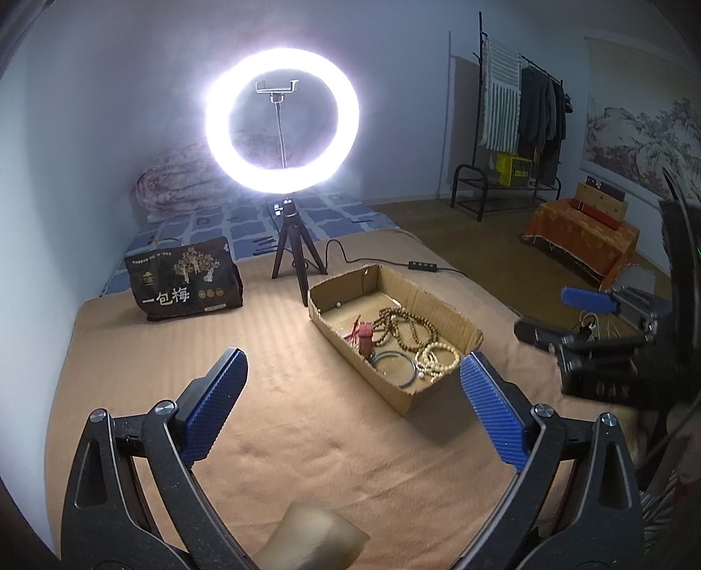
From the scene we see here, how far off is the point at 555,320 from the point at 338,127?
1154 mm

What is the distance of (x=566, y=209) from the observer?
1.32 meters

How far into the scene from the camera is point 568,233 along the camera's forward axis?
4.007 ft

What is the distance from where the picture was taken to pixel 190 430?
64mm

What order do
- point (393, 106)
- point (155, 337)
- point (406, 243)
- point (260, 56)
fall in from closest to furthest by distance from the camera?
point (260, 56)
point (155, 337)
point (406, 243)
point (393, 106)

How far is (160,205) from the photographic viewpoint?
0.94m

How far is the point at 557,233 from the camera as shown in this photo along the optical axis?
129.8 centimetres

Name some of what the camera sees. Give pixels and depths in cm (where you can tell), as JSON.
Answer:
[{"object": "shallow cardboard box", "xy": [447, 314], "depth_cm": 42.5}, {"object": "cream bead bracelet", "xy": [438, 358]}, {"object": "dark bangle", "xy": [394, 366]}, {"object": "red watch", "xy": [365, 340], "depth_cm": 37.2}, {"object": "black tripod", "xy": [295, 239], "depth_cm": 50.2}, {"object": "dark printed bag", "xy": [184, 285], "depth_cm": 45.6}]

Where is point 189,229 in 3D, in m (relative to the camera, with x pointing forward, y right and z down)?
(0.882, -0.616, -0.178)

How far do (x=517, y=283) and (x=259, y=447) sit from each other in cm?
131.4

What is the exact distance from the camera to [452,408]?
0.33 metres

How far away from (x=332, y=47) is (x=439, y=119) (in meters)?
1.04

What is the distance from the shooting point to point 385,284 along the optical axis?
0.53 meters

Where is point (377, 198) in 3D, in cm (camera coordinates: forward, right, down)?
(202.6, 19.6, -60.3)

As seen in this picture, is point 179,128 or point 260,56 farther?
point 179,128

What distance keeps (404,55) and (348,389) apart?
6.879 feet

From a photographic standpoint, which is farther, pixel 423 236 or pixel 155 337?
pixel 423 236

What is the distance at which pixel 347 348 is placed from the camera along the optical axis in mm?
363
